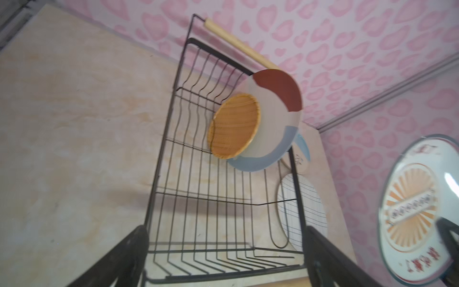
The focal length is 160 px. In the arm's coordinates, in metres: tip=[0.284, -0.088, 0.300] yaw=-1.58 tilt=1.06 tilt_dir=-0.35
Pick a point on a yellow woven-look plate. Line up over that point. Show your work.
Yellow woven-look plate: at (233, 127)
Spot straight below the gripper: (145, 238)
Offset right in the image ≈ 0.166 m
Offset up in the image ≈ 0.253 m
Image right, in the arm's axes = (cos(yaw), sin(yaw)) = (cos(-1.58), sin(-1.58)) = (-0.009, -1.000)
Image up, in the arm's axes = (-sin(yaw), cos(yaw)) = (1.000, -0.009)
Move = offset right × image right + offset up × image up = 0.166 × (-0.009, -1.000) + 0.253 × (1.000, -0.009) = (0.252, -0.168) m
Target = tip + move = (0.284, -0.088) + (0.252, -0.168) = (0.536, -0.256) m
Length of the move = √(0.252² + (-0.168)²) = 0.303 m
Lined up to begin with (within 0.02 m)? 0.303 ≥ 0.02, so no
